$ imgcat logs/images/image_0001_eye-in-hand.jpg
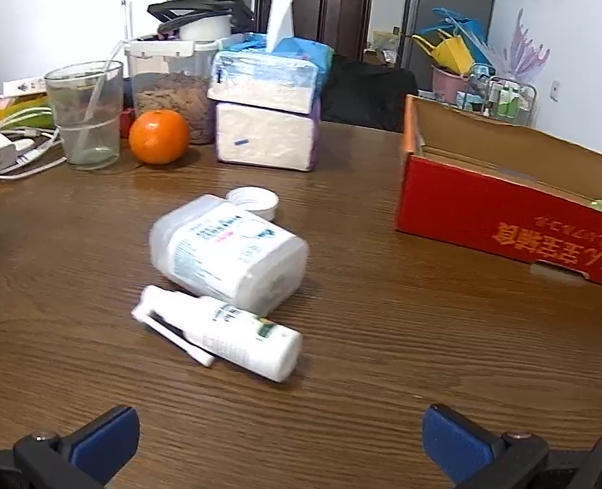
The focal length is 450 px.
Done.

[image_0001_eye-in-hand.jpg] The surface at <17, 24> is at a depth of 234.5 cm.
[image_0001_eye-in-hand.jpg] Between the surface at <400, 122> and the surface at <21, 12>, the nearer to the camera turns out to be the surface at <400, 122>.
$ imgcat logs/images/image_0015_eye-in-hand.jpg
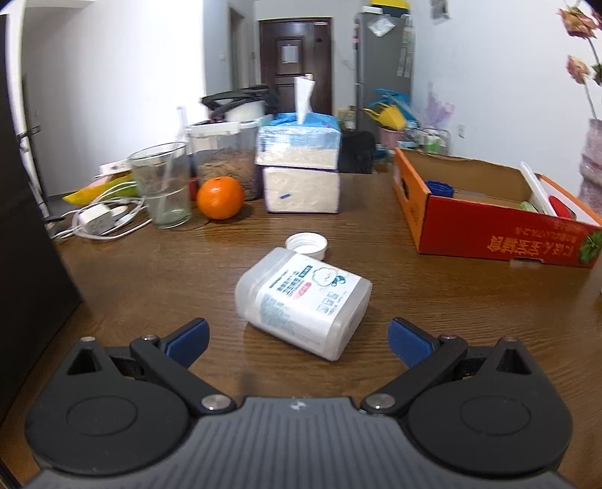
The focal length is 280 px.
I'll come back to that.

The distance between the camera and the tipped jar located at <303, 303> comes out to 17.7 cm.
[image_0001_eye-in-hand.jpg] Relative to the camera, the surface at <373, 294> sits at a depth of 30.2 cm.
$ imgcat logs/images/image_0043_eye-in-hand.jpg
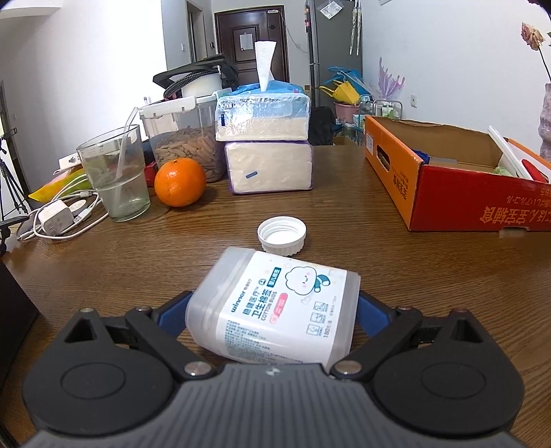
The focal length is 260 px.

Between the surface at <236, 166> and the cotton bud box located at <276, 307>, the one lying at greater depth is the surface at <236, 166>.
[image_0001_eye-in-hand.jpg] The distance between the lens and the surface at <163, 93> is 46.9 cm.
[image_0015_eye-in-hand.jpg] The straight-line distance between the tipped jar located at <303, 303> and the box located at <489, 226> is 22.6 cm.
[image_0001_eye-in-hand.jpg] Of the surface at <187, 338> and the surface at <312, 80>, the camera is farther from the surface at <312, 80>.
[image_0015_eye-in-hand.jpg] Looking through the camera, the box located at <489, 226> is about 25.4 cm away.
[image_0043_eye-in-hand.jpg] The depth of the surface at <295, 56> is 360.1 cm.
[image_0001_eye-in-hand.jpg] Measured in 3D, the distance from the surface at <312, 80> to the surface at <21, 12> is 304.8 cm.
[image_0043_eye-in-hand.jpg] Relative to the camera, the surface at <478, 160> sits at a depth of 36.5 cm.
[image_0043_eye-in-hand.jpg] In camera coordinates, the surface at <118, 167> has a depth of 25.1 cm.
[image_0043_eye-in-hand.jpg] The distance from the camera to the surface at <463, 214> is 20.5 cm.
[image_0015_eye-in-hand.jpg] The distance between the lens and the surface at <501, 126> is 106.1 cm.
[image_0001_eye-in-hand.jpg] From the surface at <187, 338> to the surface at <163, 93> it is 33.6 cm.
